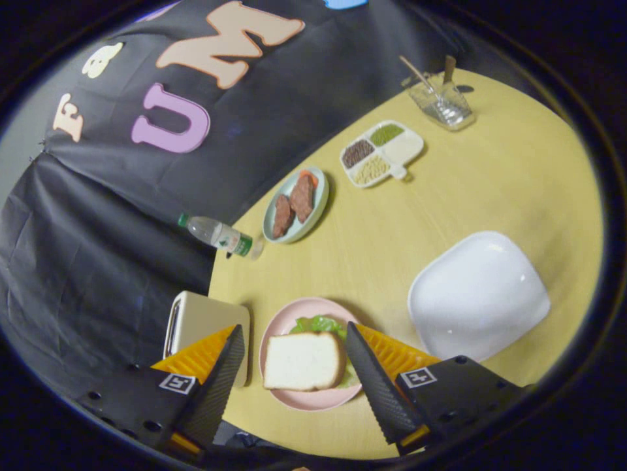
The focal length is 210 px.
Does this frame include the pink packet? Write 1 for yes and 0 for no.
0
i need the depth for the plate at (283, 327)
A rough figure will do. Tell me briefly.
Roughly 34cm.
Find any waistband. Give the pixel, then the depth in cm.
I can't tell, because I don't see any waistband.
